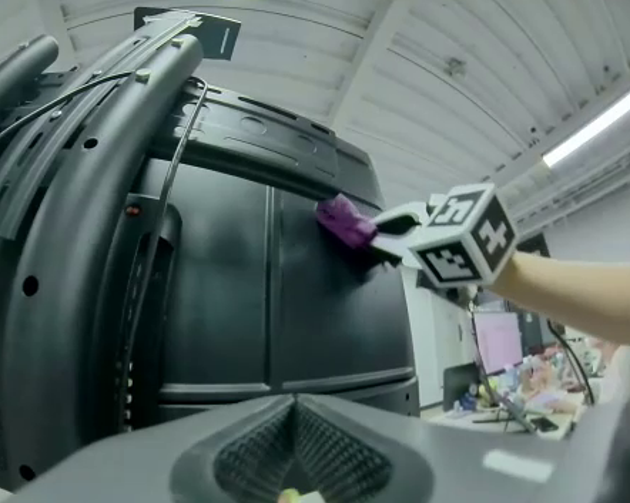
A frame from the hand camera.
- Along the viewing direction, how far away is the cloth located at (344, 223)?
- The depth is 31.6 cm.
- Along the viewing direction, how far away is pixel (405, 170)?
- The depth is 225.5 cm.
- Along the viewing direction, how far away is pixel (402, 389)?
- The depth is 26.3 cm.
